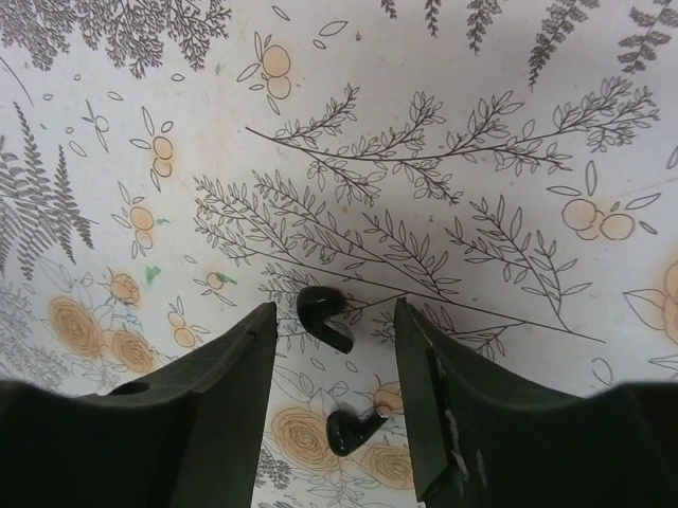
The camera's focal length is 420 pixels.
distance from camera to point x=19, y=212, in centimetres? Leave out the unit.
21.3

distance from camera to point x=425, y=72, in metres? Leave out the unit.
0.121

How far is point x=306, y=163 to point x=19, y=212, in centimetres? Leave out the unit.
16.9

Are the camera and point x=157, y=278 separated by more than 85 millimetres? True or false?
True.

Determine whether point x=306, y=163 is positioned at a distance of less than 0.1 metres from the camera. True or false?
False.

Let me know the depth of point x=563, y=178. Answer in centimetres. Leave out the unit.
11.8

